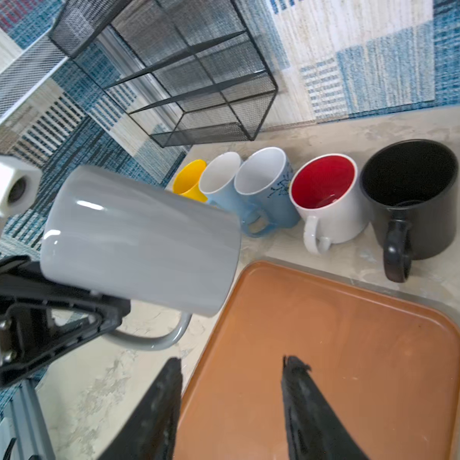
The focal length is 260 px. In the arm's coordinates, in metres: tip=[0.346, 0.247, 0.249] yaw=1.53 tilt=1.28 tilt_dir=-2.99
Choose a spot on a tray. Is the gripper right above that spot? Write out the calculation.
Tray: pixel (383, 350)
Going straight down, the gripper lands at: (364, 439)
Offset right in the image ≈ 0.041 m
Offset up in the image ≈ 0.065 m
Image right, in the arm's axes = (cos(yaw), sin(yaw)) = (cos(1.53), sin(1.53)) = (0.041, 0.999)
Image up, in the arm's axes = (-sin(yaw), cos(yaw)) = (-0.999, 0.041)
Move = offset right * image right + offset up * image up = 0.041 * (0.041, 0.999) + 0.065 * (-0.999, 0.041) = (-0.063, 0.044) m
Goal = tip + move = (0.346, 0.247) + (-0.063, 0.044) = (0.283, 0.291) m
Distance to move = sqrt((-0.063)^2 + 0.044^2) = 0.077 m
Lined up (within 0.02 m)? 0.077 >= 0.02, so no
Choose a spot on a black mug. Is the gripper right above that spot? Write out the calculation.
Black mug: pixel (409, 176)
Going straight down, the gripper lands at: (364, 439)
Offset right in the image ≈ 0.133 m
Offset up in the image ≈ 0.209 m
Image right, in the arm's axes = (cos(yaw), sin(yaw)) = (cos(1.53), sin(1.53)) = (0.041, 0.999)
Image up, in the arm's axes = (-sin(yaw), cos(yaw)) = (-0.999, 0.041)
Move = offset right * image right + offset up * image up = 0.133 * (0.041, 0.999) + 0.209 * (-0.999, 0.041) = (-0.203, 0.141) m
Goal = tip + move = (0.346, 0.247) + (-0.203, 0.141) = (0.143, 0.388) m
Distance to move = sqrt((-0.203)^2 + 0.141^2) = 0.247 m
Lined up (within 0.02 m)? 0.247 >= 0.02, so no
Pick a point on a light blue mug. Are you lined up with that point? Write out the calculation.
Light blue mug: pixel (217, 178)
Going straight down, the gripper lands at: (364, 439)
Offset right in the image ≈ -0.112 m
Offset up in the image ≈ 0.346 m
Image right, in the arm's axes = (cos(yaw), sin(yaw)) = (cos(1.53), sin(1.53)) = (0.041, 0.999)
Image up, in the arm's axes = (-sin(yaw), cos(yaw)) = (-0.999, 0.041)
Move = offset right * image right + offset up * image up = -0.112 * (0.041, 0.999) + 0.346 * (-0.999, 0.041) = (-0.350, -0.098) m
Goal = tip + move = (0.346, 0.247) + (-0.350, -0.098) = (-0.004, 0.149) m
Distance to move = sqrt((-0.350)^2 + (-0.098)^2) = 0.363 m
Lined up (within 0.02 m)? 0.363 >= 0.02, so no
